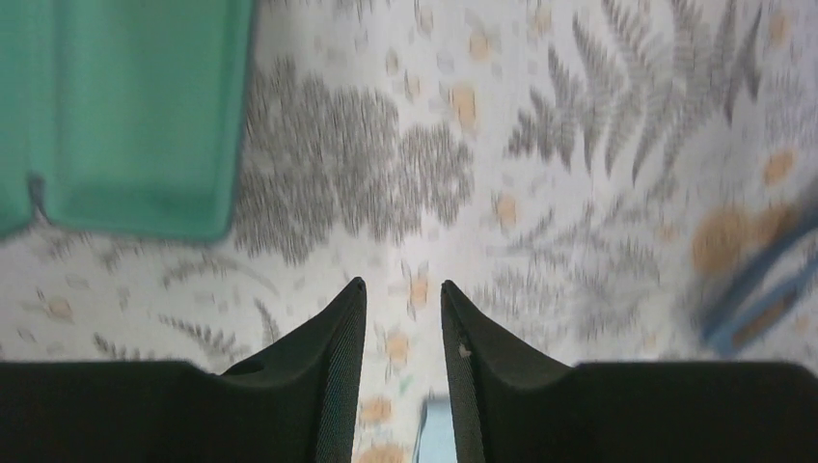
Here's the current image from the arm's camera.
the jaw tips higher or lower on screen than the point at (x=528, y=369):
Higher
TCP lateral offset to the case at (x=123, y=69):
Left by 109 millimetres
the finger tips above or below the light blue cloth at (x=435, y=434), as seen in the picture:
Above
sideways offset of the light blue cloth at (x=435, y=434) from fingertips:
Right by 17 millimetres
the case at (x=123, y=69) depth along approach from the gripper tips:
69 millimetres
